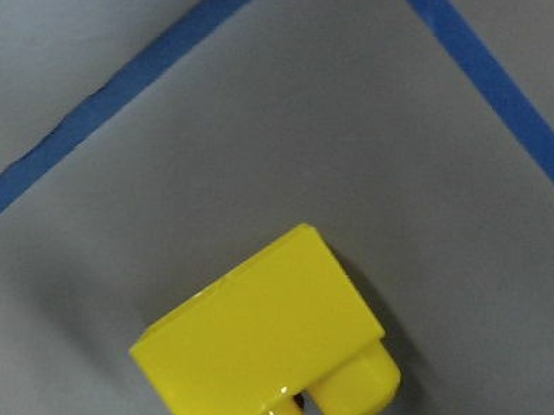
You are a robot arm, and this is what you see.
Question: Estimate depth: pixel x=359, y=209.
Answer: 19.6cm.

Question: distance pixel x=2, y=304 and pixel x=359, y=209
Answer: 11.3cm.

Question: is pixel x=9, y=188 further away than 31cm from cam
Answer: No.

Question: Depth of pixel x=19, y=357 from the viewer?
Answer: 19.8cm.

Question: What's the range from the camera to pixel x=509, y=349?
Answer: 19.8cm.

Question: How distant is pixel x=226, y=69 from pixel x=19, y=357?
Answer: 10.9cm.

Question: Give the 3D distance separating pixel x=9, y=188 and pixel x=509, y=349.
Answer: 15.9cm.

